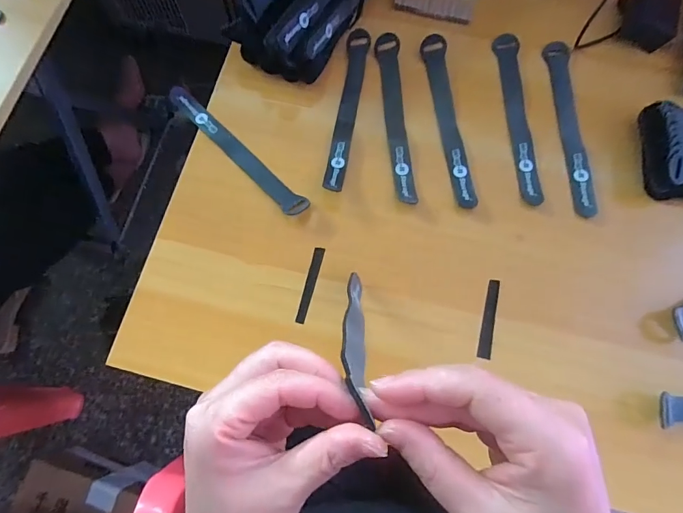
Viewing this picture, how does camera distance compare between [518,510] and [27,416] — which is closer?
[518,510]

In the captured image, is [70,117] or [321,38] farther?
[70,117]

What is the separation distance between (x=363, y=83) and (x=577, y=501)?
414 mm

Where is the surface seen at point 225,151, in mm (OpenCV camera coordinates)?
(-121, -109, 415)

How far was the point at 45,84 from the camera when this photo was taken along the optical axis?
2.023 ft

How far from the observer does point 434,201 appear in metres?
0.408

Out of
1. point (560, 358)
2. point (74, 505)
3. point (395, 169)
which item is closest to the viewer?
point (560, 358)

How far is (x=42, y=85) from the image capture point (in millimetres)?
611

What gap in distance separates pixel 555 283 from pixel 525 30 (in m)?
0.313

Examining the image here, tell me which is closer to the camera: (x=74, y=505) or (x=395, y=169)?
(x=395, y=169)

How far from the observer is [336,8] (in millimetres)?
449

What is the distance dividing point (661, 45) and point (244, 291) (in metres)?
0.525

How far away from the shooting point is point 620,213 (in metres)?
0.415

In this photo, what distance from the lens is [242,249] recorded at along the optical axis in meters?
0.385

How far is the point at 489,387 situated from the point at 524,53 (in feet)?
1.469

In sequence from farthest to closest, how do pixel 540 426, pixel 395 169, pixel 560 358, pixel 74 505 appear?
pixel 74 505
pixel 395 169
pixel 560 358
pixel 540 426

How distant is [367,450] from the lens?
174 mm

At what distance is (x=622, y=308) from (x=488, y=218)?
146mm

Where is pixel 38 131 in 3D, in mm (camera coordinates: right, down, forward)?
(-476, -197, 615)

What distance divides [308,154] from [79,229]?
0.560 metres

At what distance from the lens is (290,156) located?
43.0 cm

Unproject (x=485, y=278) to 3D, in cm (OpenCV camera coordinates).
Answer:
(13.3, 2.0, 38.6)

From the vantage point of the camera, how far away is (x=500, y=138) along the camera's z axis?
430 millimetres
